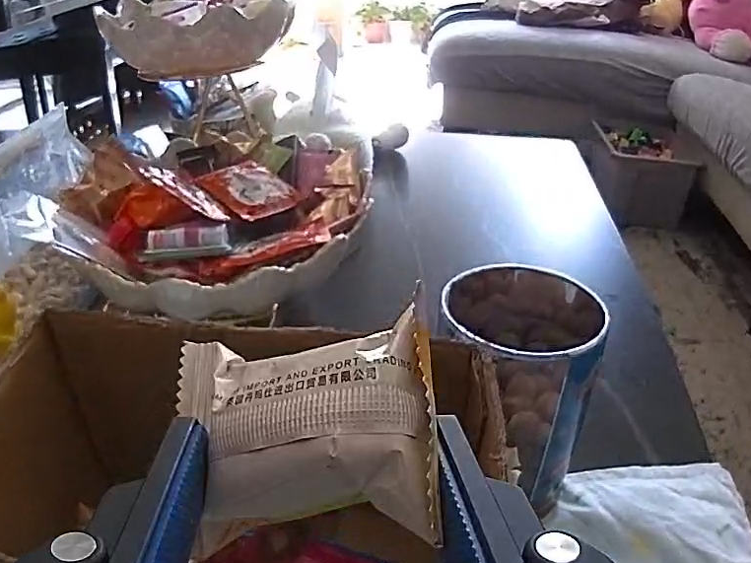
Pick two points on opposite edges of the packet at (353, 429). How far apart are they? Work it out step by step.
Real size ≈ 4.3 cm
Endpoints: (210, 440), (433, 424)
Apparent size = √((433 − 210)² + (440 − 424)²) = 224 px
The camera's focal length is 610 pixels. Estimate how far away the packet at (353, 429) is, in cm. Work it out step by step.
Distance = focal length × real size ÷ apparent size = 610 × 4.3 ÷ 224 = 11.7 cm
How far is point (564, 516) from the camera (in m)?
0.341
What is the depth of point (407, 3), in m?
3.830
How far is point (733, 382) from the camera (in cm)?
95.7
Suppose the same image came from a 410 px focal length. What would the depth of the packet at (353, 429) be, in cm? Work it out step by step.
Distance = focal length × real size ÷ apparent size = 410 × 4.3 ÷ 224 = 7.9 cm
